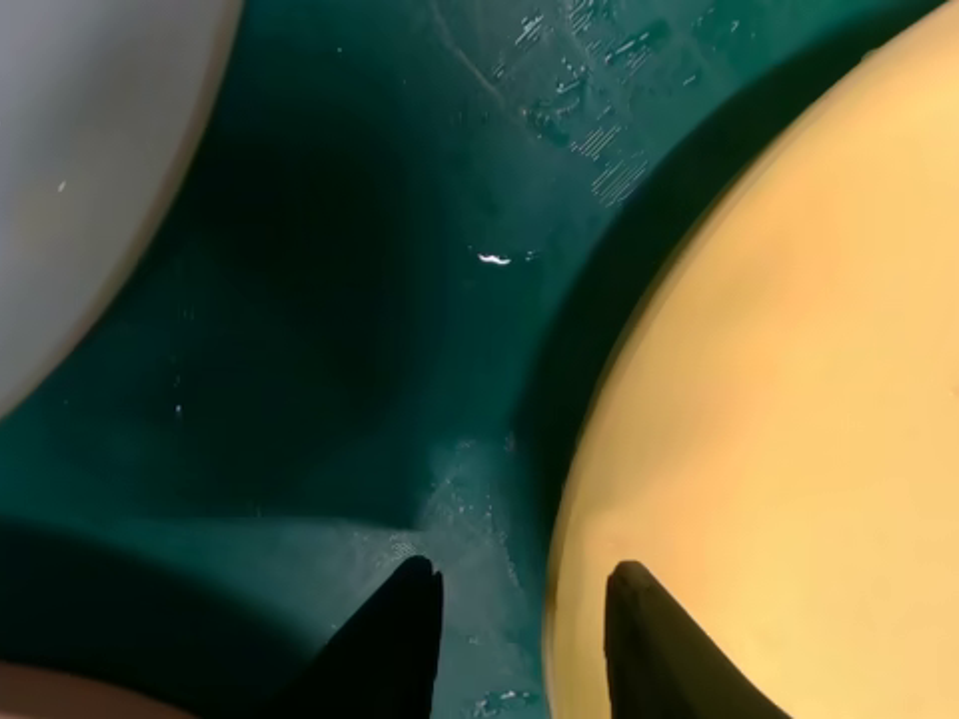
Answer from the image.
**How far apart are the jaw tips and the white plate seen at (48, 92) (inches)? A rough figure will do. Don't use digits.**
Three inches.

